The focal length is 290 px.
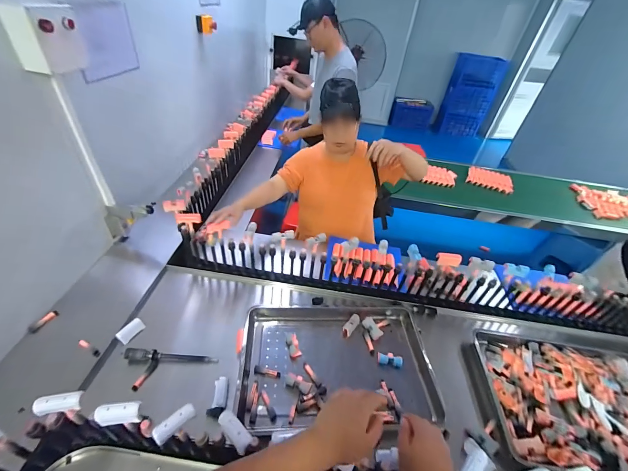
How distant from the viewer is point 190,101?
5.526 feet

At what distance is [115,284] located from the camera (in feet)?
3.87

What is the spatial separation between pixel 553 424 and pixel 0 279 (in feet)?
5.42

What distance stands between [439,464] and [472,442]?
1.283 feet

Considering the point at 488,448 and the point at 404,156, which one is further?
the point at 404,156

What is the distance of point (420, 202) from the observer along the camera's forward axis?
107.62 inches

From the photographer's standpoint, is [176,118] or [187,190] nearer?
[187,190]

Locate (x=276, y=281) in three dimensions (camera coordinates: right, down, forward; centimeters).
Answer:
(-15.4, 18.7, 118.1)

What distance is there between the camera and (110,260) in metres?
1.20

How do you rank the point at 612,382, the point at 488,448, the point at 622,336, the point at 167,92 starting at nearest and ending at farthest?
the point at 488,448, the point at 612,382, the point at 622,336, the point at 167,92

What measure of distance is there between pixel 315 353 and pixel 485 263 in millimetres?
660

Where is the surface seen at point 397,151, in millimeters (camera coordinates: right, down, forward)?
(319, -319, 1096)

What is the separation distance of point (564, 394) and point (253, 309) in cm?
106.2

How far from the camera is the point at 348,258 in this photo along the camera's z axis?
112.3cm

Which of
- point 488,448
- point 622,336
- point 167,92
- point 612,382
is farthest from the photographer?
point 167,92

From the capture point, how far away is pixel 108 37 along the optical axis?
1.05 meters

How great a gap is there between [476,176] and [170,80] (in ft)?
7.17

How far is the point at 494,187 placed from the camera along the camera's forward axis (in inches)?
87.98

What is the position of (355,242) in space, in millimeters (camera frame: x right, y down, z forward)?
(147, 26, 1013)

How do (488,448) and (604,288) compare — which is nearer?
(488,448)

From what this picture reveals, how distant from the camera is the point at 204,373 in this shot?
2.901ft

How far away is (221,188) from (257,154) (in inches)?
24.62

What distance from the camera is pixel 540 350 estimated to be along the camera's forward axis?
1.01 m
